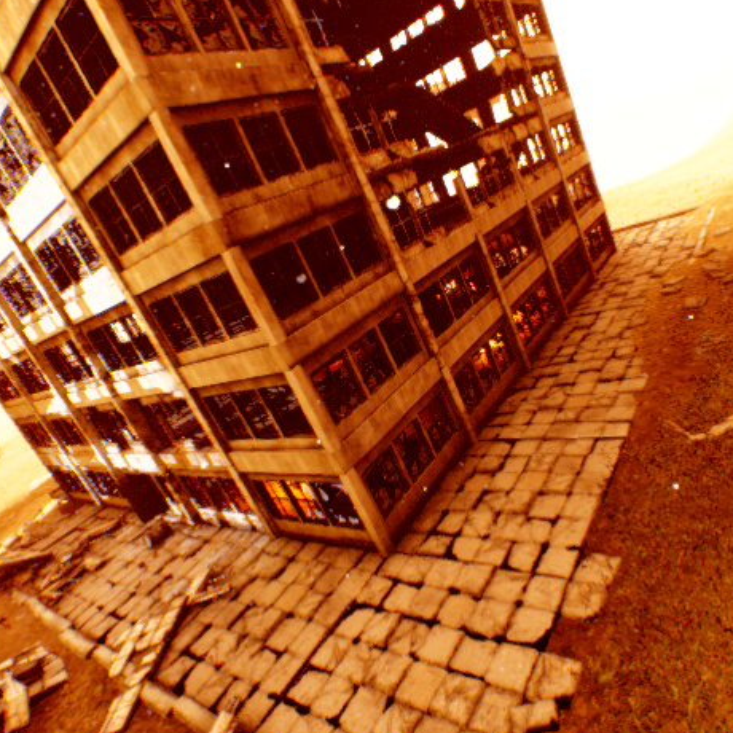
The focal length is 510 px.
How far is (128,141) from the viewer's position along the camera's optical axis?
1170cm

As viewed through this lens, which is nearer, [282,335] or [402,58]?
[282,335]

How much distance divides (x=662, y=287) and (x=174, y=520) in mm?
23097

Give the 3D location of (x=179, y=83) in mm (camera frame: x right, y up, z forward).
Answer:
(-3880, 5969, 10941)

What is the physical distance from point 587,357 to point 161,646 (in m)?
16.5

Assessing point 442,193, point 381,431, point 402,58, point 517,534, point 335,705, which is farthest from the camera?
point 442,193

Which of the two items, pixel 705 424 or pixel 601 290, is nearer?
pixel 705 424

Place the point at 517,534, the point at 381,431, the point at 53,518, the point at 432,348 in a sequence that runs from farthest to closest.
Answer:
the point at 53,518, the point at 432,348, the point at 381,431, the point at 517,534

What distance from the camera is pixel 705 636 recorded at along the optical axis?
7505mm

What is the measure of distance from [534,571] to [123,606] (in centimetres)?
1380

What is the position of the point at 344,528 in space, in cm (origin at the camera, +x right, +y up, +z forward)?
(-53, -448, 1453)

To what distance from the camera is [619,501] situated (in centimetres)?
1160

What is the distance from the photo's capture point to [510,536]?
12.1 meters

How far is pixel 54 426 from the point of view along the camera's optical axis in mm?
26504

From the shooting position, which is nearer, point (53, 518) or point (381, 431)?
point (381, 431)

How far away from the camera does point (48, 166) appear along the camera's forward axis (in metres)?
14.0

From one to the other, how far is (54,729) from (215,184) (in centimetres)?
1916

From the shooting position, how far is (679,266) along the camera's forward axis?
2266cm

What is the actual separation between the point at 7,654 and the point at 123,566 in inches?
153

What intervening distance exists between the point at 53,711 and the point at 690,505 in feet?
54.6

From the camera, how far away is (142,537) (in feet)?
72.9

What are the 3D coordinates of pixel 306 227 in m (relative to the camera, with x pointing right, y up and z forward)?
(-1.46, 3.58, 13.08)

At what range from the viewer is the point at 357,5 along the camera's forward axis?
1044 inches
